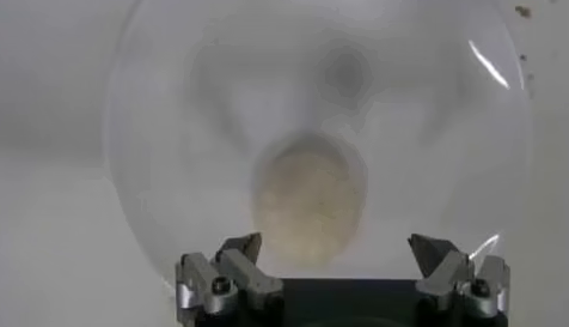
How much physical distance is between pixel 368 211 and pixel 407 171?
0.04 metres

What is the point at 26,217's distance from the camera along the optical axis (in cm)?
29.7

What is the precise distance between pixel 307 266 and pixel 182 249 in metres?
0.10

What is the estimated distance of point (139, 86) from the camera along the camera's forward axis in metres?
0.28

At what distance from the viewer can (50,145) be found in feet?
0.97

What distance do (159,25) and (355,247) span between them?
0.722 feet

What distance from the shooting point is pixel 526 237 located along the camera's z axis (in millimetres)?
329

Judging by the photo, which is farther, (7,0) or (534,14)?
(534,14)

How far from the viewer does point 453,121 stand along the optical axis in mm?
310

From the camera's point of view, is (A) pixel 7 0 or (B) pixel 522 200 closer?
(A) pixel 7 0

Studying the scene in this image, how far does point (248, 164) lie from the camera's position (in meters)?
0.30

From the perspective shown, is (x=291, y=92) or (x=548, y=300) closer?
(x=291, y=92)

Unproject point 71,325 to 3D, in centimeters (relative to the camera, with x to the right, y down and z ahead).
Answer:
(-15.5, 11.8, 30.4)

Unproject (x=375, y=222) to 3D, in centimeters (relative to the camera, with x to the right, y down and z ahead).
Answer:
(7.4, 4.7, 31.3)

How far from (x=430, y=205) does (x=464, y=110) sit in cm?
8.3

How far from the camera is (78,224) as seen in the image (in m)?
0.30

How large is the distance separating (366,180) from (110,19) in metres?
0.23

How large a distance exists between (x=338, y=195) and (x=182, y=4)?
180 mm

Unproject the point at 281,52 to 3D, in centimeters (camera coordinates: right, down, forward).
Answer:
(-0.2, -8.4, 29.6)

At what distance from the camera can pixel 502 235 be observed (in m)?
0.32

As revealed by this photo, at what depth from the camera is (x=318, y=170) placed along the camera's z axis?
303mm
